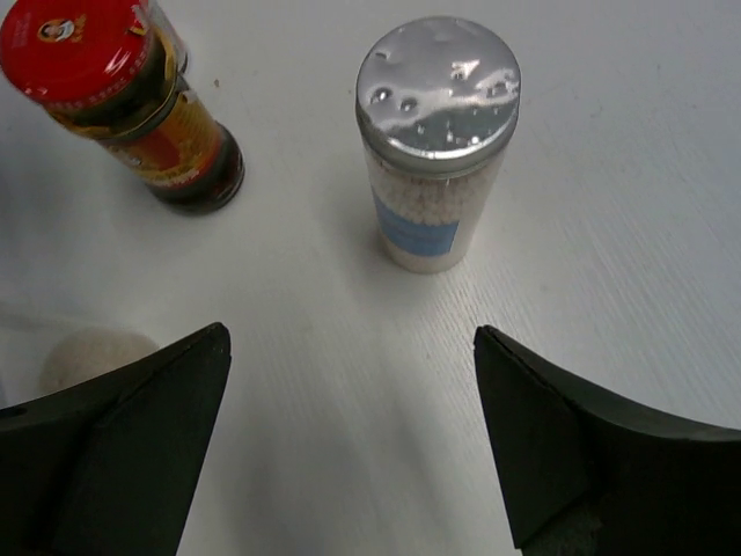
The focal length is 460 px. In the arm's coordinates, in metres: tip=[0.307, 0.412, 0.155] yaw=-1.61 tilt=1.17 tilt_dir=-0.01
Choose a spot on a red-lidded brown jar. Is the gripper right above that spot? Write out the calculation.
Red-lidded brown jar: at (90, 60)
Going straight down, the gripper lands at: (375, 373)
Error right in the picture ≈ -0.110 m
Error up in the picture ≈ 0.113 m
Picture right, in the arm's axes = (cos(yaw), sin(yaw)) = (cos(-1.61), sin(-1.61)) = (-0.039, -0.999)
Picture up, in the arm's axes = (-sin(yaw), cos(yaw)) = (0.999, -0.039)
Move = error right · picture right + error up · picture up = -0.110 · (-0.039, -0.999) + 0.113 · (0.999, -0.039) = (0.117, 0.105) m
Target = tip + move = (0.307, 0.412) + (0.117, 0.105) = (0.424, 0.517) m
Length of the move = √(0.117² + 0.105²) = 0.157 m
Lined up (within 0.02 m)? 0.157 ≥ 0.02, so no
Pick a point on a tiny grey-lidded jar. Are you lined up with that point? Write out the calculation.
Tiny grey-lidded jar: at (438, 81)
Going straight down, the gripper lands at: (375, 373)
Error right in the picture ≈ 0.030 m
Error up in the picture ≈ 0.083 m
Picture right, in the arm's axes = (cos(yaw), sin(yaw)) = (cos(-1.61), sin(-1.61)) = (-0.039, -0.999)
Picture up, in the arm's axes = (-sin(yaw), cos(yaw)) = (0.999, -0.039)
Move = error right · picture right + error up · picture up = 0.030 · (-0.039, -0.999) + 0.083 · (0.999, -0.039) = (0.082, -0.033) m
Target = tip + move = (0.307, 0.412) + (0.082, -0.033) = (0.389, 0.379) m
Length of the move = √(0.082² + (-0.033)²) = 0.088 m
Lined up (within 0.02 m)? 0.088 ≥ 0.02, so no
